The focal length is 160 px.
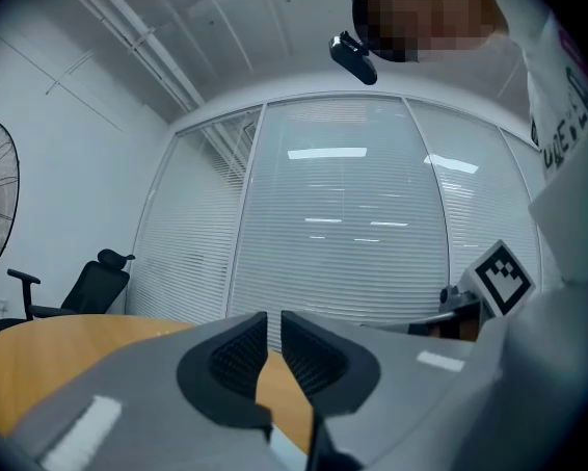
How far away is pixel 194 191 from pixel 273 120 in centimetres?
80.2

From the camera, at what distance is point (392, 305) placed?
624 mm

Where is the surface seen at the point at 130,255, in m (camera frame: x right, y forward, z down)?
(-1.182, 0.782, 0.148)

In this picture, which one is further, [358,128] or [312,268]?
[358,128]

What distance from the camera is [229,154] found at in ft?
3.312

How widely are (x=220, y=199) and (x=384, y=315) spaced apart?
3.584ft

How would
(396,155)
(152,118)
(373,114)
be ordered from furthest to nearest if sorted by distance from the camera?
(152,118) → (373,114) → (396,155)

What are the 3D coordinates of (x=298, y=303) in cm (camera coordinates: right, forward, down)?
(2.6, 69.5, 31.3)

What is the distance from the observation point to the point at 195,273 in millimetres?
813

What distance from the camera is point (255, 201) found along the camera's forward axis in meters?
0.864

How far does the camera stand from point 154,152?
3.878 feet

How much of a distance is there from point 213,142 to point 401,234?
4.795ft

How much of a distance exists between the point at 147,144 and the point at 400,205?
89.22 inches

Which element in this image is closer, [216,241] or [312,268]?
[312,268]

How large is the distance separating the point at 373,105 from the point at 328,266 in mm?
1198

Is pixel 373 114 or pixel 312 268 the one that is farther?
pixel 373 114

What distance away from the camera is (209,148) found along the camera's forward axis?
1082 mm

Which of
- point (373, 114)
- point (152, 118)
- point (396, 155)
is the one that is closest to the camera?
point (396, 155)

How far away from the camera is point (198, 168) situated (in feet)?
3.408

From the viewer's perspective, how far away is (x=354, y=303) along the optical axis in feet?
2.151

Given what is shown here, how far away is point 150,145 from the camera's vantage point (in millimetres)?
1130

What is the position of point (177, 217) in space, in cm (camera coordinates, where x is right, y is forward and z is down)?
(-84.9, 95.6, -13.2)

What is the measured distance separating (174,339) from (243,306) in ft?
2.539
